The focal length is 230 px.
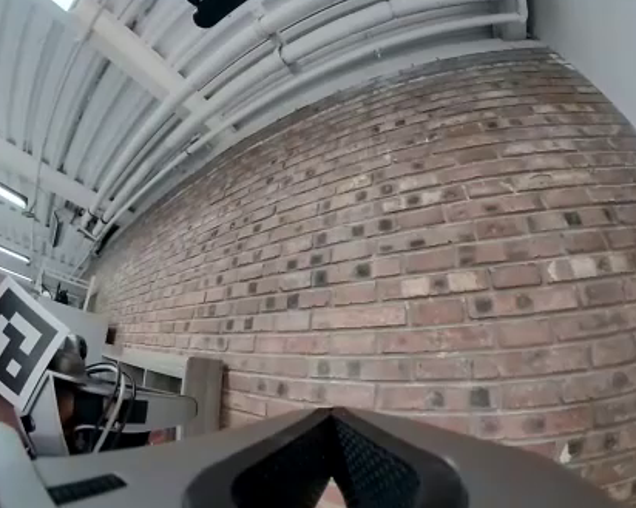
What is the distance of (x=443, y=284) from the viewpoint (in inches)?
17.82

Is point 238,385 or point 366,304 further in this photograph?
point 238,385

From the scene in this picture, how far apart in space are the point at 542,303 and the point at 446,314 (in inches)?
7.81

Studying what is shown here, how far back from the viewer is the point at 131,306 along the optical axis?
1.236 metres

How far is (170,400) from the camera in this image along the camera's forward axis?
0.155 metres

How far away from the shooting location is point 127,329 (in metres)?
1.163

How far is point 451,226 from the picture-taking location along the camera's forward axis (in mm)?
502

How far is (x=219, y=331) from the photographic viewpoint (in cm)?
72.3

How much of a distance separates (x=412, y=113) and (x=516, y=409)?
35.47 inches

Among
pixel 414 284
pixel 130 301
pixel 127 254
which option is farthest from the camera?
pixel 127 254

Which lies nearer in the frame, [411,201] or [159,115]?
[411,201]

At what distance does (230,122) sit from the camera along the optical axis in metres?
1.199

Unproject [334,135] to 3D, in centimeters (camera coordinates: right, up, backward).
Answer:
(5.9, 46.7, -88.8)

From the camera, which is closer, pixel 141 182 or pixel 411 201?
pixel 411 201

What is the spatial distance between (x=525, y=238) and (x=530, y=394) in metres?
0.321

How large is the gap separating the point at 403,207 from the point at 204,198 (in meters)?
1.073

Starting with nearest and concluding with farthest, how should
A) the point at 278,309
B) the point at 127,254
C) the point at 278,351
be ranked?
1. the point at 278,351
2. the point at 278,309
3. the point at 127,254

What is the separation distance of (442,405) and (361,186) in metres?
0.605

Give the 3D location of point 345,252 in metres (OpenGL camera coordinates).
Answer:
(0.071, 0.005, -0.614)

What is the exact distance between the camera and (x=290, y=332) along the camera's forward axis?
0.586m

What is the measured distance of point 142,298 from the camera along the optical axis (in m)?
1.179

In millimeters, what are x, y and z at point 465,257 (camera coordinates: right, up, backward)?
(319, 2, -456)

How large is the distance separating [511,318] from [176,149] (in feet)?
5.967
